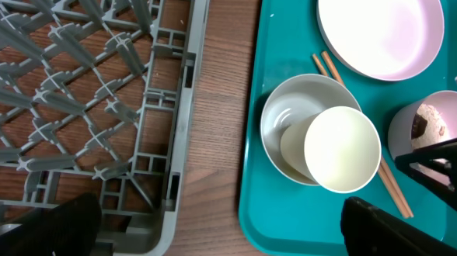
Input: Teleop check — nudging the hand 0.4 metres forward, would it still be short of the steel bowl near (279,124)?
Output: no
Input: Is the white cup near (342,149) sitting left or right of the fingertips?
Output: Looks like right.
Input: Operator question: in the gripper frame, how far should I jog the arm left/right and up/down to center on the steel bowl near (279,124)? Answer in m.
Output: You'd move 0.070 metres to the right and 0.071 metres down.
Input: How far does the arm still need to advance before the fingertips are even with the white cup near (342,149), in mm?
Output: Approximately 125 millimetres.
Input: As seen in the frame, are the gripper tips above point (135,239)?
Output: Yes.
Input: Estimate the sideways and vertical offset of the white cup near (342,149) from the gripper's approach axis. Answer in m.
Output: The alignment correction needed for the white cup near (342,149) in the gripper's frame is 0.111 metres to the right and 0.057 metres down.
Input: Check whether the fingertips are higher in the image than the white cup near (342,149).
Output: No.
